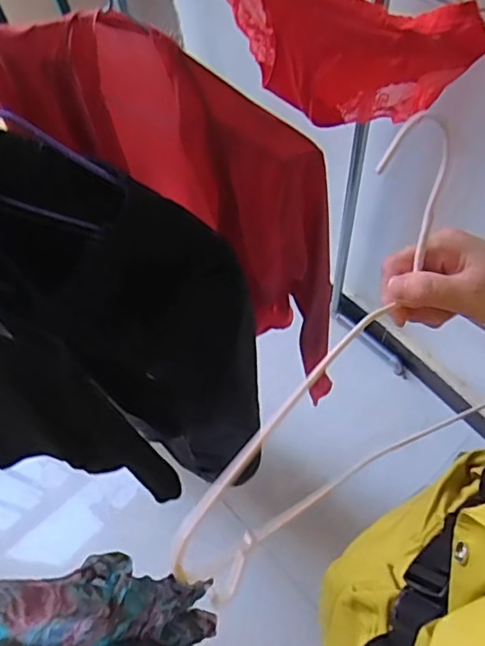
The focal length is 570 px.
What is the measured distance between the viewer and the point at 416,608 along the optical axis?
350mm

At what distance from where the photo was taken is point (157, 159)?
612 mm

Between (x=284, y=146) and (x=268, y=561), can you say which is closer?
(x=284, y=146)

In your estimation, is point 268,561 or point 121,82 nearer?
point 121,82

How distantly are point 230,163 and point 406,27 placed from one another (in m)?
0.26

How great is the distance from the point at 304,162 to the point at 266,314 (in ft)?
1.27

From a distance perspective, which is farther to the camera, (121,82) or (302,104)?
(302,104)

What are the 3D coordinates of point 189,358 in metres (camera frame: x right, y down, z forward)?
(-0.068, 0.045, 0.745)

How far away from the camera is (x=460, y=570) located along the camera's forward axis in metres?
0.29

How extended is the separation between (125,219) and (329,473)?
3.001 feet

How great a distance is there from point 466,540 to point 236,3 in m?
0.71

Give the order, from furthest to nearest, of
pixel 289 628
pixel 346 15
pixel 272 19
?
1. pixel 289 628
2. pixel 272 19
3. pixel 346 15

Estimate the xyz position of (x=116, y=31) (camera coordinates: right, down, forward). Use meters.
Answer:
(-0.112, -0.260, 0.502)

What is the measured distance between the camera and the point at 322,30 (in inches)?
26.68

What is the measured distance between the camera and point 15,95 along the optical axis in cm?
61.8

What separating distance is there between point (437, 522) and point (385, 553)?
52 millimetres

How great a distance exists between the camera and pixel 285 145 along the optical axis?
1.737 feet

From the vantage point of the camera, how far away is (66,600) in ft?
1.43

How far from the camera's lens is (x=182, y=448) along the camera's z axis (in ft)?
3.44

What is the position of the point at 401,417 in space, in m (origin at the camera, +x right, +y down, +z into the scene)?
(0.348, 0.206, 1.234)

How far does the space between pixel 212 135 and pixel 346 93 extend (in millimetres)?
309

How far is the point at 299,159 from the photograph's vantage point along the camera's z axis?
53.3cm

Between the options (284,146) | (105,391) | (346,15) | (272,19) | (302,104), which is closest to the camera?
(284,146)
